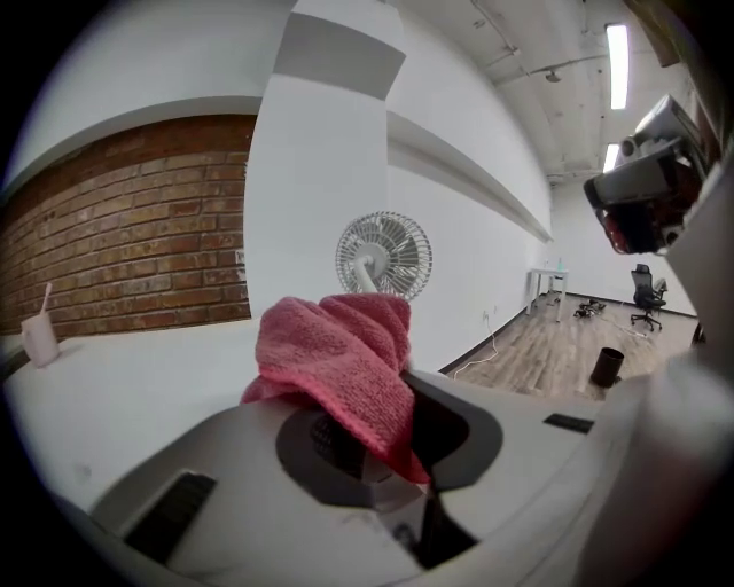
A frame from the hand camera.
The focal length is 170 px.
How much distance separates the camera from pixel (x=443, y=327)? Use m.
1.067m

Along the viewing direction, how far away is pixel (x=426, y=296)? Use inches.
36.9in

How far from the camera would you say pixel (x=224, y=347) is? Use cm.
22.6cm

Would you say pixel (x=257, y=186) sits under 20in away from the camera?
yes

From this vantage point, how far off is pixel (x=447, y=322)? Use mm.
1087mm

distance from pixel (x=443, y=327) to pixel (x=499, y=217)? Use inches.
46.4in

